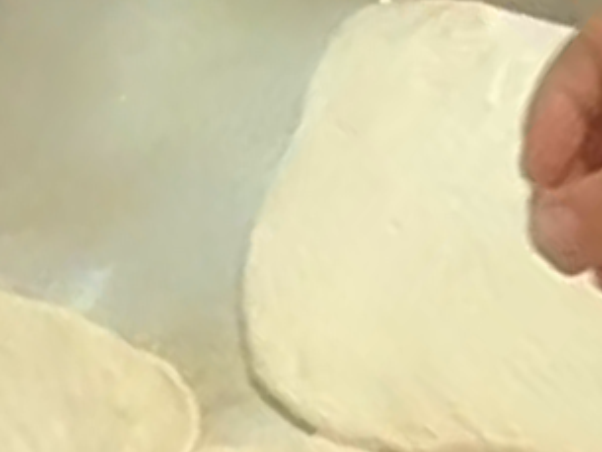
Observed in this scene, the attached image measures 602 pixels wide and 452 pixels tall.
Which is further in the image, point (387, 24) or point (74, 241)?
point (387, 24)

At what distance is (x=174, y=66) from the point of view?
1.803 feet

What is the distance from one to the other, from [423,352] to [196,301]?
2.95 inches

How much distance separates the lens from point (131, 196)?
518 millimetres

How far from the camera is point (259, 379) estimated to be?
1.583 feet

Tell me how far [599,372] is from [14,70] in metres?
0.232

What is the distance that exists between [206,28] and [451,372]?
0.536 feet

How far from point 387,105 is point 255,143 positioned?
51 mm

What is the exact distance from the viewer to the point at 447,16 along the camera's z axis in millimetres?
561

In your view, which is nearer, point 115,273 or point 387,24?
point 115,273

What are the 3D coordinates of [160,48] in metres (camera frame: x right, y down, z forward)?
(-0.051, -0.065, 0.555)

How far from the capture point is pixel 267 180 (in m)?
0.524

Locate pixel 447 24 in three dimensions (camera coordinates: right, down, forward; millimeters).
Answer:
(54, -75, 560)

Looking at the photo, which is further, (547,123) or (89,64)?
(89,64)

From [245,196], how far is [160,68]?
0.064m

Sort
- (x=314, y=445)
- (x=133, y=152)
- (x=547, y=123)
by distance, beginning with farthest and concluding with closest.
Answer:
(x=133, y=152), (x=314, y=445), (x=547, y=123)

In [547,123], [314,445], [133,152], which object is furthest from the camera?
[133,152]

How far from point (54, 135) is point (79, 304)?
0.231 feet

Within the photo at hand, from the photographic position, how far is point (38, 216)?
51.3 centimetres

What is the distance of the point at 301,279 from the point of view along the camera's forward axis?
50.2cm

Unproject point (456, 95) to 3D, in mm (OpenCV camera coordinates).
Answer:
(56, -47, 544)

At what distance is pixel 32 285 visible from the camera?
0.497 m

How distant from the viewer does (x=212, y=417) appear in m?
0.475
